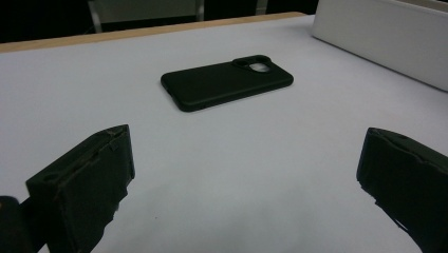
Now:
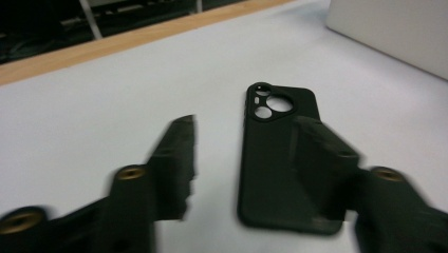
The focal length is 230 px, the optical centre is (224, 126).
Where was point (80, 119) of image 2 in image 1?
[107, 73]
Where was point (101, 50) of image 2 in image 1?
[121, 36]
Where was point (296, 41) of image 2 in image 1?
[286, 42]
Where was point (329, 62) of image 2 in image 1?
[312, 57]
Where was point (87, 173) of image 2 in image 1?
[113, 105]
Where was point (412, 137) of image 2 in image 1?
[375, 105]
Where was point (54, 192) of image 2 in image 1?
[87, 113]
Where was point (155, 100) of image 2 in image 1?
[169, 67]
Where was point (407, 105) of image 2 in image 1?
[373, 87]
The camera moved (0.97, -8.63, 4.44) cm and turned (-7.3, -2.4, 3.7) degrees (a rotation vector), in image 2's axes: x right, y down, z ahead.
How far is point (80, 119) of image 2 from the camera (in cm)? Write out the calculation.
In image 1: (107, 73)
Lens distortion: small
With the camera's turn undone = (107, 73) rotated by (7.3, 2.4, -3.7) degrees = (111, 50)
Shift in y = 50 - 119 = -69 px
Pixels from centre = 50 - 126 = -76 px
Depth = (focal length × move down - pixels from centre × move ahead) / shift = (230 × (-8.63) - (-76) × 4.44) / (-69) = (-1984.9 - (-337.44)) / (-69) = -1647.46 / (-69) = 23.9 cm
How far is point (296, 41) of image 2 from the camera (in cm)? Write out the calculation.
In image 1: (286, 42)
Lens distortion: small
With the camera's turn undone = (286, 42) rotated by (7.3, 2.4, -3.7) degrees = (294, 1)
Shift in y = 1 - 41 = -40 px
Pixels from centre = 1 - 126 = -125 px
Depth = (focal length × move down - pixels from centre × move ahead) / shift = (230 × (-8.63) - (-125) × 4.44) / (-40) = (-1984.9 - (-555)) / (-40) = -1429.9 / (-40) = 35.7 cm
